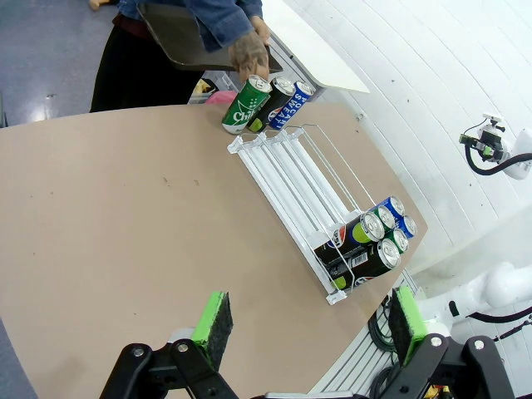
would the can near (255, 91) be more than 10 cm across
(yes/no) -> No.
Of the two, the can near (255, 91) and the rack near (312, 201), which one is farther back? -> The rack is the farther one.
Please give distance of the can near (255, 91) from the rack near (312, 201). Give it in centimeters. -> It comes to 27.1 cm.
